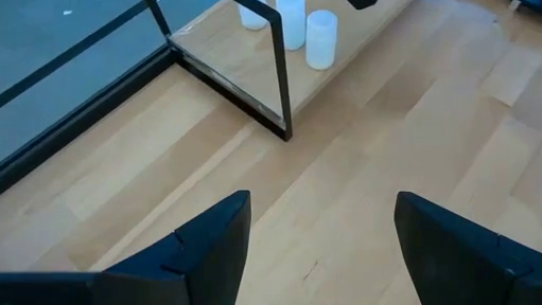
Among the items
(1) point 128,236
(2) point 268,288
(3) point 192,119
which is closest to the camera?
(2) point 268,288

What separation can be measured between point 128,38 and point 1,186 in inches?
60.80

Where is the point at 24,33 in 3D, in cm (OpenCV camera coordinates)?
(-126.3, -61.4, 182.5)

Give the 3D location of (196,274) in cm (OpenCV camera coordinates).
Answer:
(-1.4, 2.4, 6.7)

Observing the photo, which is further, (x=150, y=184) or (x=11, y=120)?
(x=11, y=120)

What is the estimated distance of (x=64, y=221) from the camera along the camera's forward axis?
0.38 meters

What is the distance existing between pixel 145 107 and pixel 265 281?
26.5 centimetres

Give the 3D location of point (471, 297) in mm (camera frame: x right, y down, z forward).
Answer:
(40, 29, 65)

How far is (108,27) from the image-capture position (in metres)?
1.80

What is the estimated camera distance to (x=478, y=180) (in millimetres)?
364

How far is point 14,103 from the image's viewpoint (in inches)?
62.62

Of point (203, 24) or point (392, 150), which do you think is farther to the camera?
point (203, 24)

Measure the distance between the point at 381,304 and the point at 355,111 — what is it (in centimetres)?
22.1

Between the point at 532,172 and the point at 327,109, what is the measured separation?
243 mm

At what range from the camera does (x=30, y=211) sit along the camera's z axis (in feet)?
1.28

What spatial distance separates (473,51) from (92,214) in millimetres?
521

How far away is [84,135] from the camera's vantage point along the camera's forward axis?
43.4 cm

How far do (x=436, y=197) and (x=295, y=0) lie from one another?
26.3 centimetres

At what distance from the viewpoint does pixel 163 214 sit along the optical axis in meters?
0.38

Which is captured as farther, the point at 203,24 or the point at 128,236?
the point at 203,24

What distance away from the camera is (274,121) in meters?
0.39

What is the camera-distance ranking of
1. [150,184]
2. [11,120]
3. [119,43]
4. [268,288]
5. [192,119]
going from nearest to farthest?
[268,288] → [150,184] → [192,119] → [11,120] → [119,43]

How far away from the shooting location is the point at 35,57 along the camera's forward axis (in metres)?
1.73
